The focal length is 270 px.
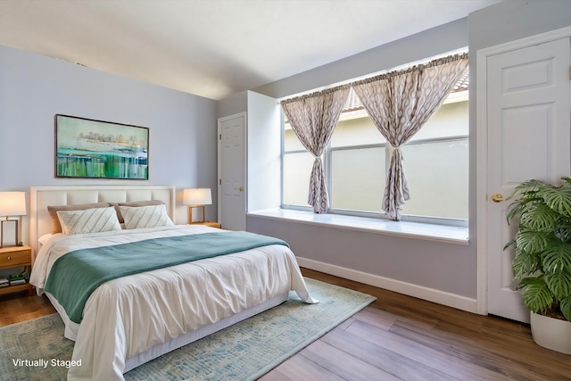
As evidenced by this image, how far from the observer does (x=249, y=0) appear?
9.05 feet

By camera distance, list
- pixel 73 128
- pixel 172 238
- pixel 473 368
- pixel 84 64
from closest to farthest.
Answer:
pixel 473 368
pixel 172 238
pixel 73 128
pixel 84 64

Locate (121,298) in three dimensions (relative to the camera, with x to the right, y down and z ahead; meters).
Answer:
(-0.95, 0.63, 1.58)

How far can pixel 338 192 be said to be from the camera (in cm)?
401

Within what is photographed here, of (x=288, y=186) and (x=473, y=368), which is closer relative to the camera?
(x=473, y=368)

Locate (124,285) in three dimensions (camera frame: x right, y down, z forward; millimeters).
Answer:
(-972, 571, 1639)

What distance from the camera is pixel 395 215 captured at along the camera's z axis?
10.8ft

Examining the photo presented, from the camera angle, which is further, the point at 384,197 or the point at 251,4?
the point at 384,197

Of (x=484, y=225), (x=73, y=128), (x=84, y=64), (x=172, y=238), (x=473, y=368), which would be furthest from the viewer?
(x=84, y=64)

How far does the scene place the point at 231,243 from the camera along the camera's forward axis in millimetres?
2559

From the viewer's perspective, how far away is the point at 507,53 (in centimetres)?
226

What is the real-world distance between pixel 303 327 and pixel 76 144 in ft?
11.1

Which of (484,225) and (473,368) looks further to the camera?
(484,225)

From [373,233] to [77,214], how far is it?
325 cm

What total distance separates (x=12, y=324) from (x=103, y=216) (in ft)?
3.94

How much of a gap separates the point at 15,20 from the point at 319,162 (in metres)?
4.06

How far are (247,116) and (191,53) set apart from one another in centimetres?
114

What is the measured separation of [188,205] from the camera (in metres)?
4.34

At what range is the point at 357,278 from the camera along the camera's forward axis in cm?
318

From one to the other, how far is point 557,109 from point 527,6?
0.87 m

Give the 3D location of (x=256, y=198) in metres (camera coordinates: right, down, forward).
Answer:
(-0.47, 0.13, 4.41)

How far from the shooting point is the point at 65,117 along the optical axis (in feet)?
10.6

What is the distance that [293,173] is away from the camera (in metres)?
4.62
